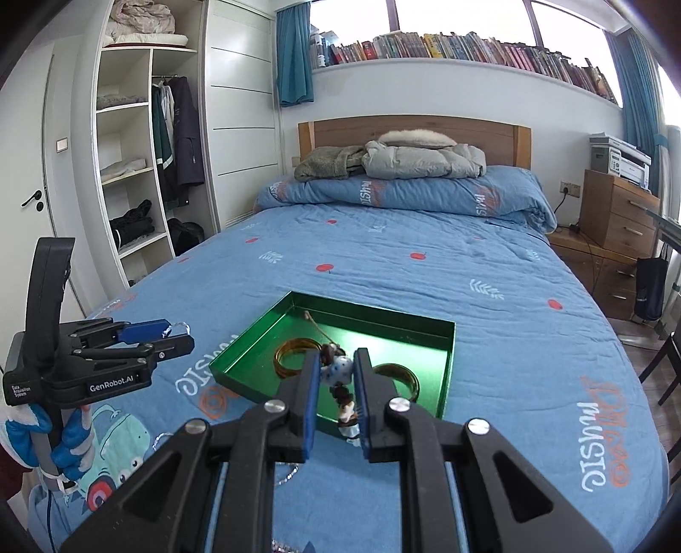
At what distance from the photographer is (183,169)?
1.159 meters

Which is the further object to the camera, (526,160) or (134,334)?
(526,160)

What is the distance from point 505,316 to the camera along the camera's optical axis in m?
0.429

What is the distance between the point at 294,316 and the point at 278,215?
0.848 metres

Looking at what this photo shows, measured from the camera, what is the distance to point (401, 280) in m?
0.570

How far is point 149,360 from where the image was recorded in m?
0.141

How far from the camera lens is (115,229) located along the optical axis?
0.943m

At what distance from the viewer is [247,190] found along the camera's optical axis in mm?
1620

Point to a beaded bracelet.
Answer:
(339,369)

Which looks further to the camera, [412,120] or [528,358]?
[412,120]

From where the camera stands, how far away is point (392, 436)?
0.065m

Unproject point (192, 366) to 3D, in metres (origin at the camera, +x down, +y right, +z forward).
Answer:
(0.128, -0.232, 0.359)

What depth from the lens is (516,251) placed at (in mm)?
706

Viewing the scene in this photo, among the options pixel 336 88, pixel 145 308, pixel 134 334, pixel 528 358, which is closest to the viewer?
pixel 134 334

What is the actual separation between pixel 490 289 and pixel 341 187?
928mm

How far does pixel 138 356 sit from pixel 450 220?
108.8 centimetres

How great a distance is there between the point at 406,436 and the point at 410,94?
1.814 metres

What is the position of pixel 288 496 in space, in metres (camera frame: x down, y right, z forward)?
(0.208, -0.048, 0.194)
